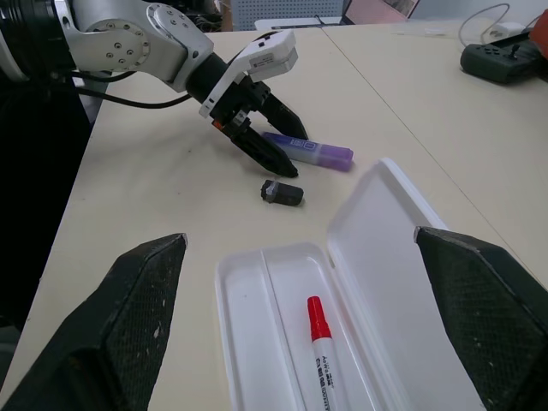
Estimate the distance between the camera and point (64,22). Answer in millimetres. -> 252 mm
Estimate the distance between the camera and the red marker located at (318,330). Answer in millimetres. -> 225 mm
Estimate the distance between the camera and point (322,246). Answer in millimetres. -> 291 mm
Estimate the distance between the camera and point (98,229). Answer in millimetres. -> 300 mm
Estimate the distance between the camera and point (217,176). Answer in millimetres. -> 349 mm
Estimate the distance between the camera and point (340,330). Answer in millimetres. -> 234 mm
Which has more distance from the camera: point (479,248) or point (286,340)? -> Point (286,340)
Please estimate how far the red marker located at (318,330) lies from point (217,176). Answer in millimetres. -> 188 mm
